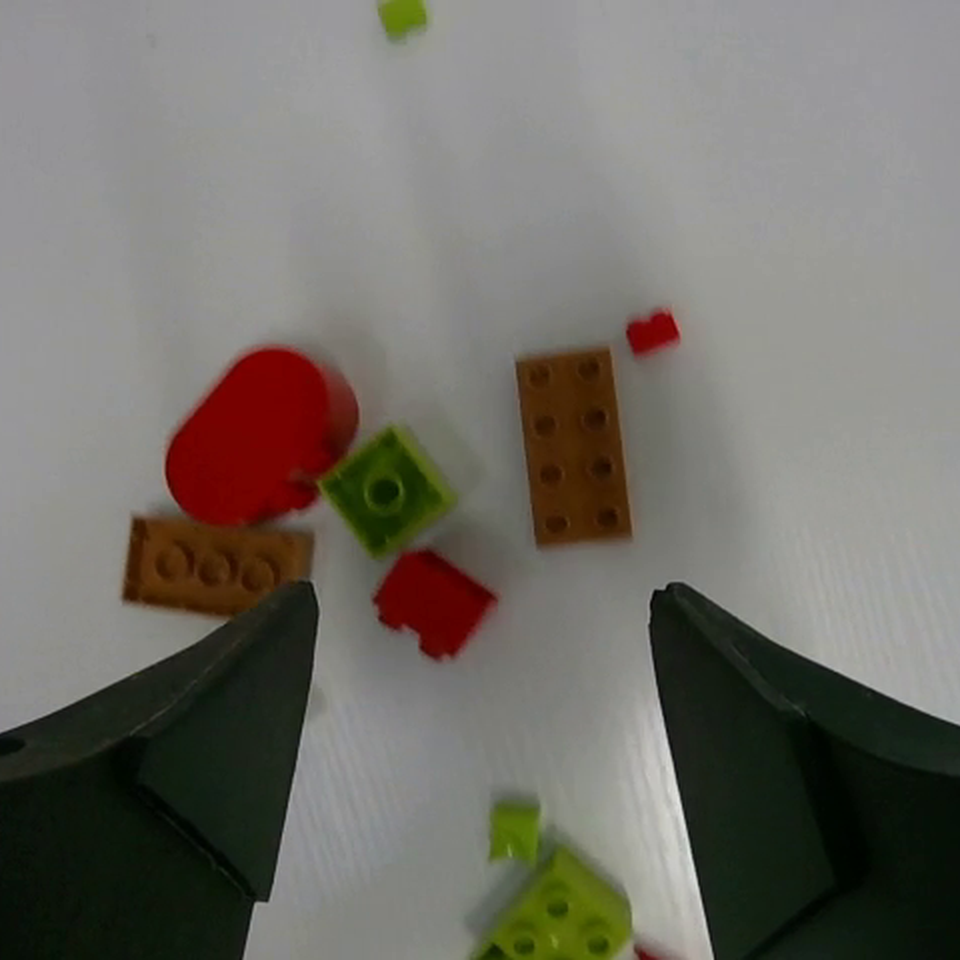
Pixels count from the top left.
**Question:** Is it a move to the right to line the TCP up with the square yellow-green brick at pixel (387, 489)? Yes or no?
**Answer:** no

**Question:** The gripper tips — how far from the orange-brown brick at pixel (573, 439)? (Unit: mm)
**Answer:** roughly 117 mm

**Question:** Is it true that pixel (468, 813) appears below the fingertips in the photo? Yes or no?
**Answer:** Yes.

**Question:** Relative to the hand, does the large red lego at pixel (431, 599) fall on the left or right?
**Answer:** Left!

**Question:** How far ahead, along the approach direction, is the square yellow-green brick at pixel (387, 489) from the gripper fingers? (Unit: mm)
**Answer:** Roughly 87 mm.

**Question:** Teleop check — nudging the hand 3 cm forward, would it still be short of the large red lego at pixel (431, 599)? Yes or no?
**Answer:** yes

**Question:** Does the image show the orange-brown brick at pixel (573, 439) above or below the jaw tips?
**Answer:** Above.

